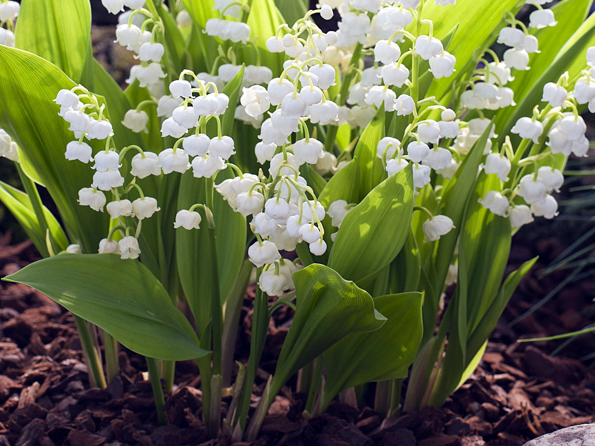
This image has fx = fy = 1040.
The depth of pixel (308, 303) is 0.327 metres.
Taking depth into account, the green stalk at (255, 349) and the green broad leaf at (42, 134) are 0.099 metres apart.
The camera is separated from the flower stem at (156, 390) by 0.367 metres.
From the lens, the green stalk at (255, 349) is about 0.346 metres away.
